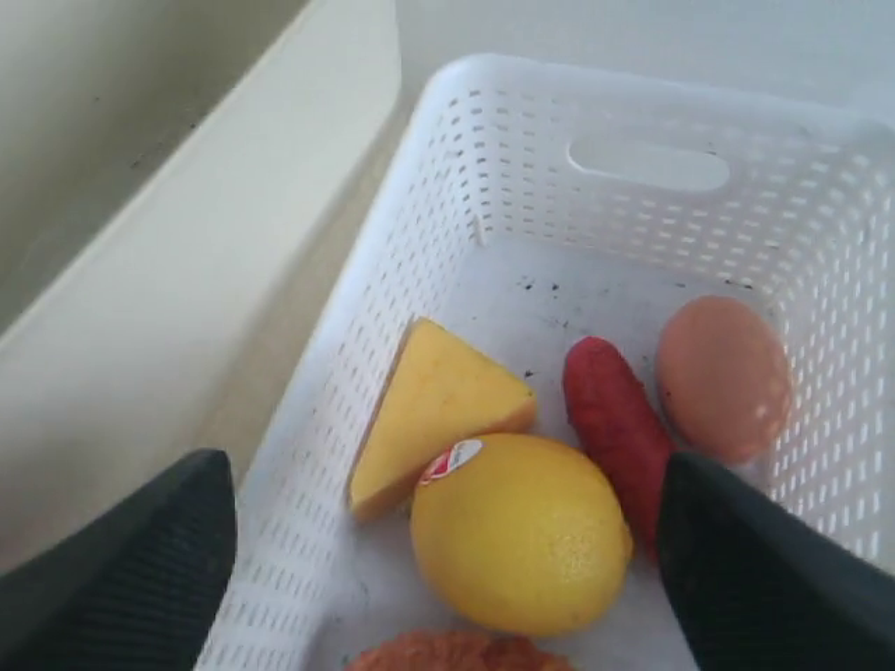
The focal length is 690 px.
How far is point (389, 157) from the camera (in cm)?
23.4
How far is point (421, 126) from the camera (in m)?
0.221
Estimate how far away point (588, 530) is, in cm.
19.2
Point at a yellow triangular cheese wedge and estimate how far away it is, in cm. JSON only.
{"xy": [449, 394], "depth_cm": 22.7}
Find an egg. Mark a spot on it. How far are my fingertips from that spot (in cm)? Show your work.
Where the fingertips would meet: at (453, 502), depth ≈ 12.0 cm
Egg: at (722, 366), depth ≈ 22.2 cm
Forward = object depth − fingertip depth = 22.2 − 12.0 = 10.2 cm
Right of the fingertips ≈ 8.7 cm
Down from the fingertips ≈ -1.5 cm
Distance = √(forward² + right² + down²) = √(10.2² + 8.7² + (-1.5)²) = 13.5 cm
